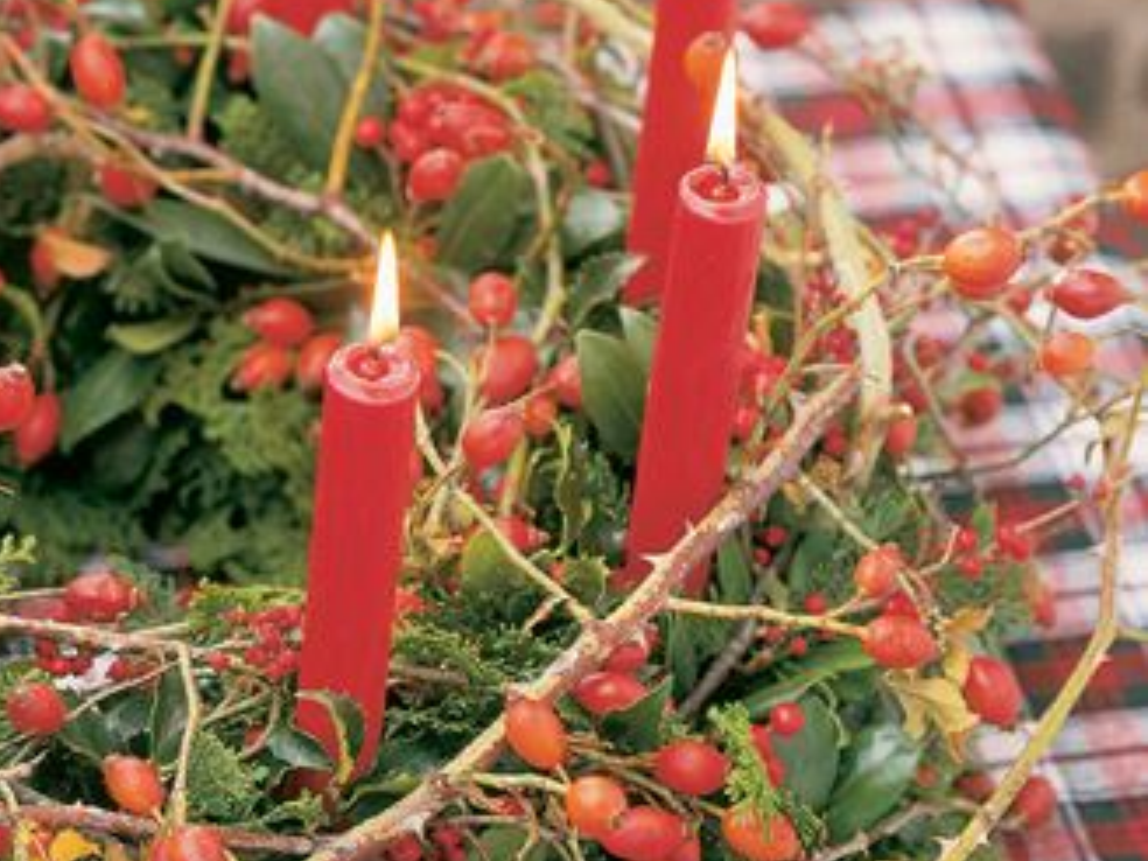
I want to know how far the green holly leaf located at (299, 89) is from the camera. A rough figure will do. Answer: 1.5 m.
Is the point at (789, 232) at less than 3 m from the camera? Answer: Yes.
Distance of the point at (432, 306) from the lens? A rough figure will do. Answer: 1.4 m.
